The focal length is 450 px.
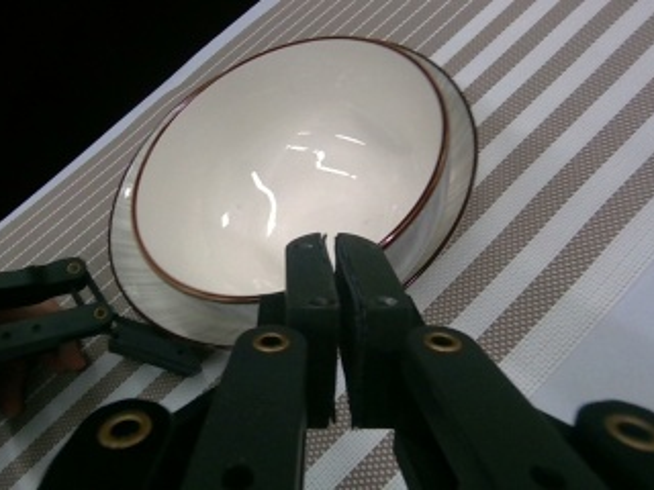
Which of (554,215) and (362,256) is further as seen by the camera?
(554,215)

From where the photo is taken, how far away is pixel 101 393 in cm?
20.7

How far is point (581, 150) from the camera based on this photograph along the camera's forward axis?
0.666 ft

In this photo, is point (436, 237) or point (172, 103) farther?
point (172, 103)

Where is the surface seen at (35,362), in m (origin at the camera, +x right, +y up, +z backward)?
(-0.158, -0.064, -0.228)

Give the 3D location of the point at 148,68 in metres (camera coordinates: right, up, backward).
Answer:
(-0.147, 0.146, -0.354)

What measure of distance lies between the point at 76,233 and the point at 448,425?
28.0 cm

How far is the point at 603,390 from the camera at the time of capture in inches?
6.07

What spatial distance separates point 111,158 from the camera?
30.2cm

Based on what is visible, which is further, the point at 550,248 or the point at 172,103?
the point at 172,103

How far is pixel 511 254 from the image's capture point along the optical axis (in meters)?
0.187

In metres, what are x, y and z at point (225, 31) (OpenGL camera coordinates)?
(-0.080, 0.169, -0.345)

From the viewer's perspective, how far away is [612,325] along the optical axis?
164 mm

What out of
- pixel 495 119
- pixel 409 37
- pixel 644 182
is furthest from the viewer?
pixel 409 37

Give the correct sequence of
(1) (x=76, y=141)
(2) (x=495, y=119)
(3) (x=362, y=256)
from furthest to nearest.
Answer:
(1) (x=76, y=141) > (2) (x=495, y=119) > (3) (x=362, y=256)

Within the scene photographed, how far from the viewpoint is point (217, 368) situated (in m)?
0.196

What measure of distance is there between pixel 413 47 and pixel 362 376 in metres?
0.244

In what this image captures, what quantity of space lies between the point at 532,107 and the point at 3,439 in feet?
1.016

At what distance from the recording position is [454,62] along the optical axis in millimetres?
254

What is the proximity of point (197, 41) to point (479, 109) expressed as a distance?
250 millimetres

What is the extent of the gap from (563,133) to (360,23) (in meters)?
0.157

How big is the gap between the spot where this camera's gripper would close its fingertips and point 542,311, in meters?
0.101

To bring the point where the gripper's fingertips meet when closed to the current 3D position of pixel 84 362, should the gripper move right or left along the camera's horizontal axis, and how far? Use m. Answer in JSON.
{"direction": "left", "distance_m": 0.123}

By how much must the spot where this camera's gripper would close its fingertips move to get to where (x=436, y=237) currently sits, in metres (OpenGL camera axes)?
(0.040, 0.009, -0.054)

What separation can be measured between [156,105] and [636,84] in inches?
11.42

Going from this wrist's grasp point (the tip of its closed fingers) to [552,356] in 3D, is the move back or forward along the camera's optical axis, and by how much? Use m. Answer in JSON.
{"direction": "forward", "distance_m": 0.051}

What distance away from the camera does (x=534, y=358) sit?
16.5cm
